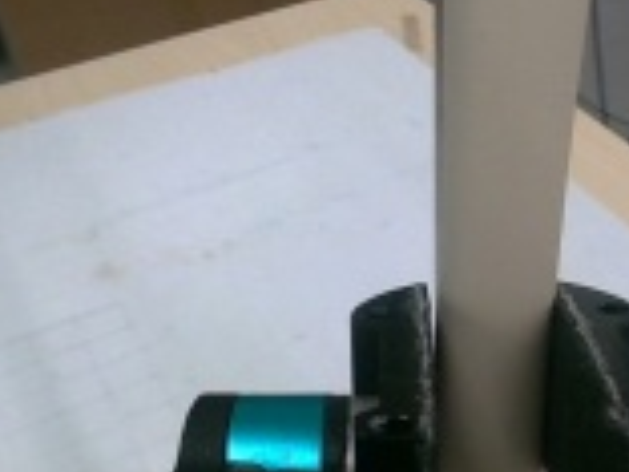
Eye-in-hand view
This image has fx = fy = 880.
pixel x=74, y=114 z distance from camera: 24 inches.
camera-to-pixel x=26, y=6 distance: 76 inches.
more distant of pixel x=308, y=66 / pixel x=247, y=453: Pixel x=308, y=66.
pixel x=308, y=66–pixel x=151, y=449 distance: 14 inches.
pixel x=14, y=10 or pixel x=151, y=449 in front: Pixel x=151, y=449.
pixel x=135, y=280 distance from viewpoint: 19 inches.
